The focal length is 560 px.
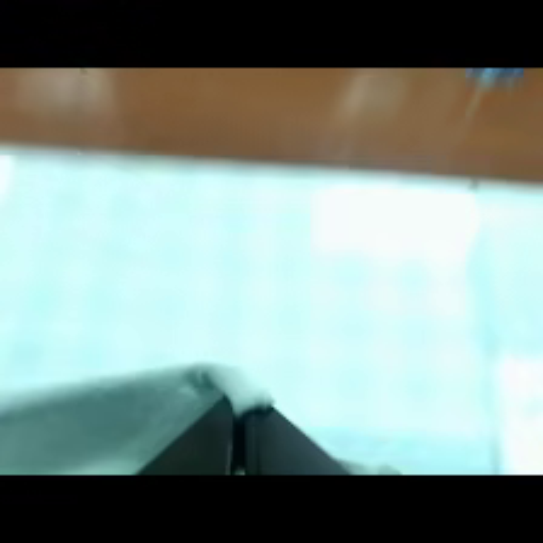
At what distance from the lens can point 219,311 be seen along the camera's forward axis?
0.698 meters

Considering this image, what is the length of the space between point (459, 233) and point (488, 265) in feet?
0.185

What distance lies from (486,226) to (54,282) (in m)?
0.578

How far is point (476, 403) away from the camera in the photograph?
2.127ft

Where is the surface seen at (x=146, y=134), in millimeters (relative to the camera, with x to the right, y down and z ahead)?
(-129, -244, 808)

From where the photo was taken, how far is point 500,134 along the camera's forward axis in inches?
32.26

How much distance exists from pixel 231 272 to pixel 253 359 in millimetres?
123

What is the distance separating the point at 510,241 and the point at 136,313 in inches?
19.77

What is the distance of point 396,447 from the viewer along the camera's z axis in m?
0.620

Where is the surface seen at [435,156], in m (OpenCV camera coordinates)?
(0.287, -0.210, 0.800)

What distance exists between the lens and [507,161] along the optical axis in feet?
2.621

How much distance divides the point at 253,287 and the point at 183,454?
575 millimetres

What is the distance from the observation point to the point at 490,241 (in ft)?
2.441

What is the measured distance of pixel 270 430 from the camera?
160 mm

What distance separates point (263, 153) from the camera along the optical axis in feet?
2.629

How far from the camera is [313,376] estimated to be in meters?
0.656

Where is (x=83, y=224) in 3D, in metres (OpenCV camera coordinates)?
(-0.205, -0.105, 0.749)

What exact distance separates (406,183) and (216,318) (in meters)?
0.335
